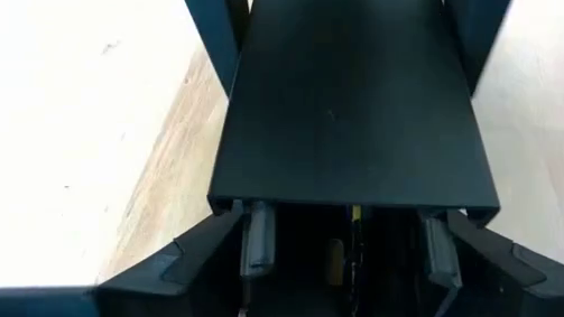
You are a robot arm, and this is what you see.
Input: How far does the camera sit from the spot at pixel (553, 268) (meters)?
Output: 0.062m from the camera.
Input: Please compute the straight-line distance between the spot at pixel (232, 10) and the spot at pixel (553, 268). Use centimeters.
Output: Around 8.9cm.
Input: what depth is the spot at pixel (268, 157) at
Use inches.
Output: Maybe 3.0in.
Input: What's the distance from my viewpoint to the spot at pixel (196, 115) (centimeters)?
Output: The depth is 15.0cm.
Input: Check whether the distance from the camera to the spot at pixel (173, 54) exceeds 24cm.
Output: No.
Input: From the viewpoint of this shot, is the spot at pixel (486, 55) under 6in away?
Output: Yes.
